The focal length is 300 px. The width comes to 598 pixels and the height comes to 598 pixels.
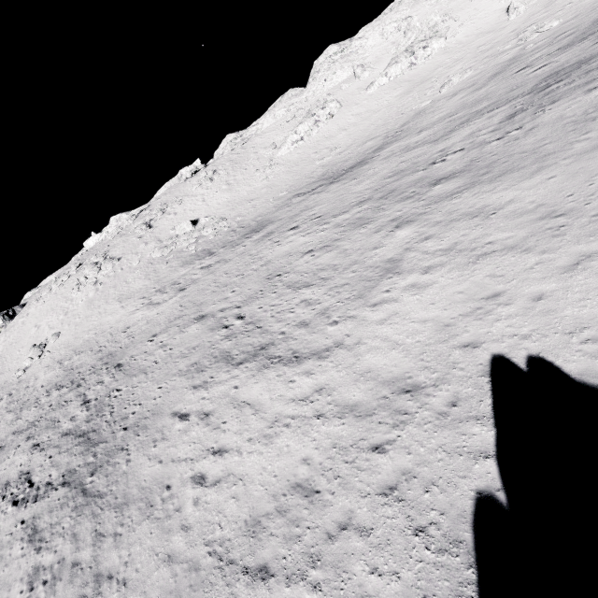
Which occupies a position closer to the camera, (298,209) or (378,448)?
(378,448)

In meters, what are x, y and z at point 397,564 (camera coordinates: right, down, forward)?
(2.05, 5.52, 6.21)

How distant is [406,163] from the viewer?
22109mm

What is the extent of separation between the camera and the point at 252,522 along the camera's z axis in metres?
8.38

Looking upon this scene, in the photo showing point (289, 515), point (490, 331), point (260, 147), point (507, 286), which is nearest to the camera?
point (289, 515)

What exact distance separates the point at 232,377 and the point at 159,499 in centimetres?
507

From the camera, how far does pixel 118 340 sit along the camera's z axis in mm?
24766

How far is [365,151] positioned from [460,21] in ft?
91.8

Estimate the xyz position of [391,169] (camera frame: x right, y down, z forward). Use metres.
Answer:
(7.08, -9.86, 22.78)

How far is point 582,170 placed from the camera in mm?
11422

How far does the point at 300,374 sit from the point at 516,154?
14882 mm

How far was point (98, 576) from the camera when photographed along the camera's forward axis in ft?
30.1

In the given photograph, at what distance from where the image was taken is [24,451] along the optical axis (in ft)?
56.3

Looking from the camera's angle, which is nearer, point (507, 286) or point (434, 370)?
point (434, 370)

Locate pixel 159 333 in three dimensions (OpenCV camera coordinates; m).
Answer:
(-9.96, 2.43, 21.31)

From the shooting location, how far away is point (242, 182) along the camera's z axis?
1719 inches

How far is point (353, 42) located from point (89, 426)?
69.3 meters

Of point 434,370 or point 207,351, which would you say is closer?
point 434,370

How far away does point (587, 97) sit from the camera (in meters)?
14.6

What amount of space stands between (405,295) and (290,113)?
2124 inches

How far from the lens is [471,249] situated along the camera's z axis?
468 inches

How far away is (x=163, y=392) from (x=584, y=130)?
22953mm

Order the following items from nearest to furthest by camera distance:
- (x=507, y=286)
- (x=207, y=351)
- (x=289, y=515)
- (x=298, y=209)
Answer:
(x=289, y=515) < (x=507, y=286) < (x=207, y=351) < (x=298, y=209)
